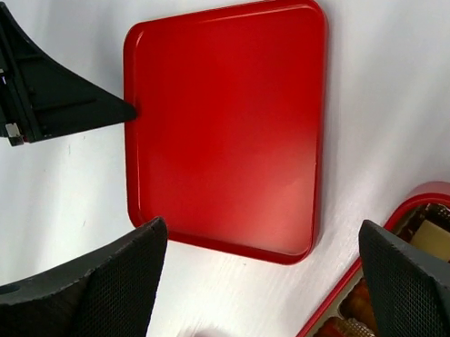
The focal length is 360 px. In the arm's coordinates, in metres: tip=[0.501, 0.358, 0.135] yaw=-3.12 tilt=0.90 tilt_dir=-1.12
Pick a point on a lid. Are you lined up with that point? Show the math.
Lid: pixel (224, 84)
Spot straight below the gripper: (337, 198)
Offset right in the picture ≈ -0.091 m
Offset up in the picture ≈ 0.084 m
Picture right, in the arm's axes = (cos(yaw), sin(yaw)) = (cos(-3.12), sin(-3.12)) = (-1.000, -0.022)
Picture up, in the arm's axes = (-sin(yaw), cos(yaw)) = (0.022, -1.000)
Move = offset right · picture right + offset up · picture up = -0.091 · (-1.000, -0.022) + 0.084 · (0.022, -1.000) = (0.093, -0.082) m
Target = tip + move = (0.501, 0.358) + (0.093, -0.082) = (0.594, 0.276) m
Length of the move = √(0.093² + (-0.082)²) = 0.124 m
Lined up (within 0.02 m)? 0.124 ≥ 0.02, so no
